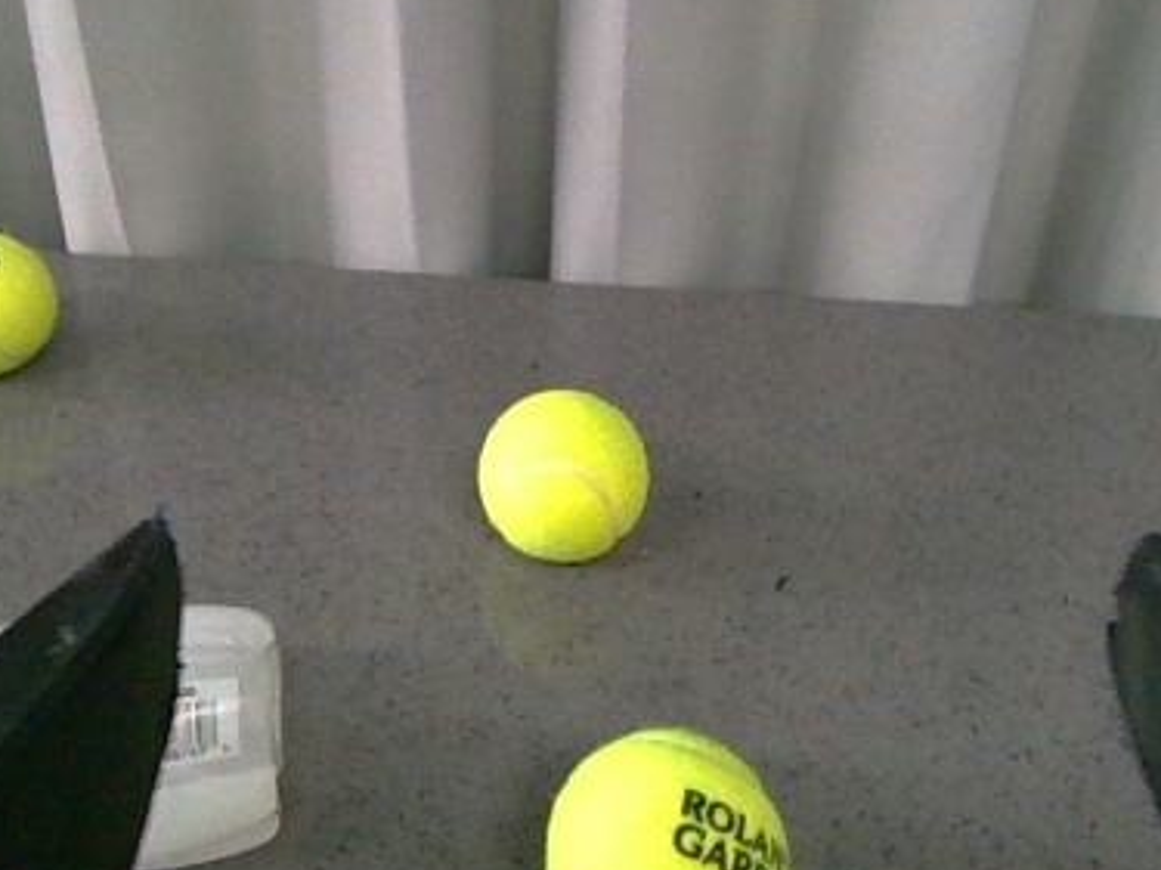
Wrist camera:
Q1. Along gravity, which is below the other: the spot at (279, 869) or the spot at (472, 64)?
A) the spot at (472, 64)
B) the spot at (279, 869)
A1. B

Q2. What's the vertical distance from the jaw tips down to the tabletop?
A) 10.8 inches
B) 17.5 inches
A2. A

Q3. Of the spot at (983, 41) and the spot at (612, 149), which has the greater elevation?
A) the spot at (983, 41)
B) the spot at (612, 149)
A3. A

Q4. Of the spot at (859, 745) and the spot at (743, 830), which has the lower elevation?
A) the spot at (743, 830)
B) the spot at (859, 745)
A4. B

